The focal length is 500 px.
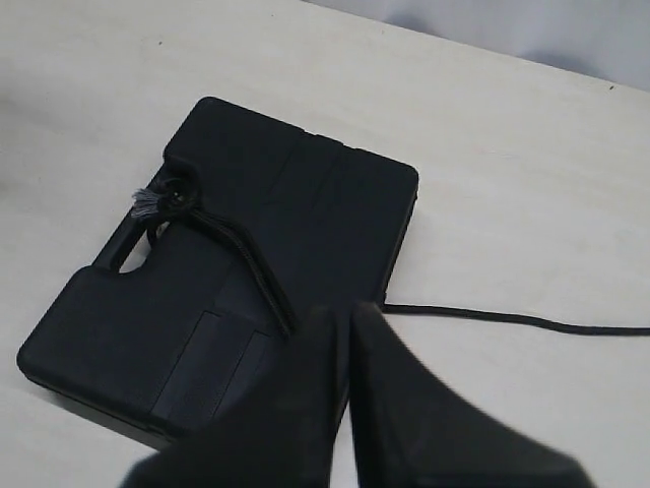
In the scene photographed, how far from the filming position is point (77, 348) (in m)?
0.334

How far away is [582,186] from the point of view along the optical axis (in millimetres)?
536

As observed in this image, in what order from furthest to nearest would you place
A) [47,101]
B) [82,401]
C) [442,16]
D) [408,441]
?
1. [442,16]
2. [47,101]
3. [82,401]
4. [408,441]

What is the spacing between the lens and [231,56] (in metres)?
0.596

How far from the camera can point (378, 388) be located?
3.08 inches

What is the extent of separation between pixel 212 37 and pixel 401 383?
0.609 m

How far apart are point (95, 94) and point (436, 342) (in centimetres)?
43.2

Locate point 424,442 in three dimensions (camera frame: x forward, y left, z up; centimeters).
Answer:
(6.1, -1.2, -2.6)

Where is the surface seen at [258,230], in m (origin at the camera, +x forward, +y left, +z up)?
(0.392, 0.051, -0.005)

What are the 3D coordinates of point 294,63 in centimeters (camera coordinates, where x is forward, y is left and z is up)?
(60.0, 3.5, 19.2)

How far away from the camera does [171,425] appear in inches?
12.30

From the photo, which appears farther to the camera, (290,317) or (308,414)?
(290,317)

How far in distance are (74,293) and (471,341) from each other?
314 millimetres

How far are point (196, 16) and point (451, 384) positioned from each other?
52.1 cm

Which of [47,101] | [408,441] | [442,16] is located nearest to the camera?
[408,441]

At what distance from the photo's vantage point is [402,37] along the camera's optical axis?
25.54 inches

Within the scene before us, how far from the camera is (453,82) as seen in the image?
1.992ft

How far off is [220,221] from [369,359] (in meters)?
0.313

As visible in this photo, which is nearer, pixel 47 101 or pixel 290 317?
pixel 290 317

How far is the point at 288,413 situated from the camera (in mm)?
70

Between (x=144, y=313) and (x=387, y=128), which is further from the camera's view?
(x=387, y=128)

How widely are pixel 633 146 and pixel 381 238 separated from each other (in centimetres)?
36.7

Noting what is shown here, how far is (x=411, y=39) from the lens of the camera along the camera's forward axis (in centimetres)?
64.8
